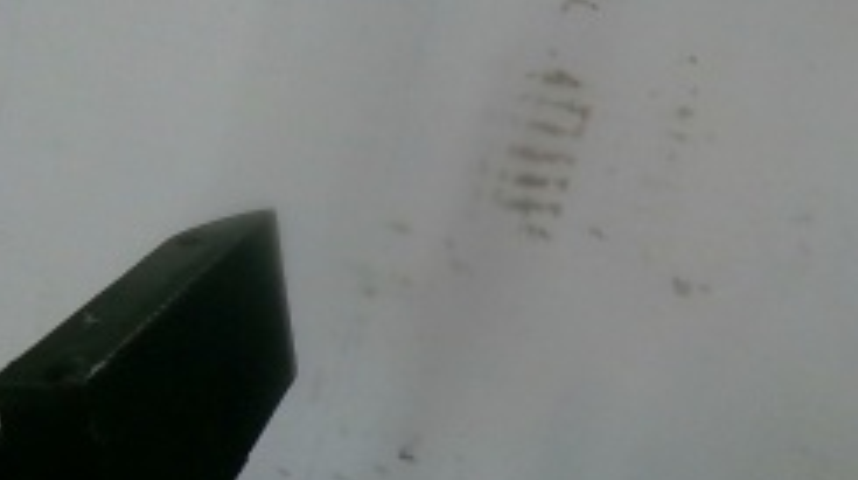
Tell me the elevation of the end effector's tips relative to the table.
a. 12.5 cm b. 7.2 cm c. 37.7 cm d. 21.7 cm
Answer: d
